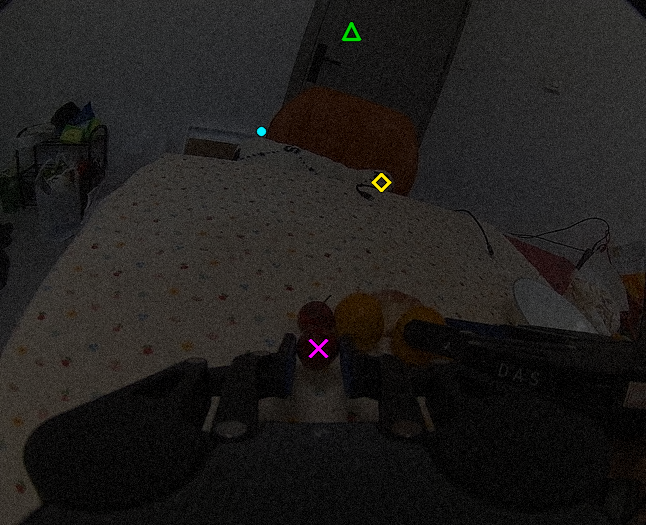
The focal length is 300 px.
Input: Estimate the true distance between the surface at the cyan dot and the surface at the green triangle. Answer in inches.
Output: 30.6
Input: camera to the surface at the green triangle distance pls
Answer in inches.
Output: 49.0
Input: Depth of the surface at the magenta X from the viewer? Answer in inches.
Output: 5.7
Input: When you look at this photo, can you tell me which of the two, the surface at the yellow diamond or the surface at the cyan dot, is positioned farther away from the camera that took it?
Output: surface at the cyan dot
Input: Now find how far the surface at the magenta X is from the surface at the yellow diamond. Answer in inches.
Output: 30.0
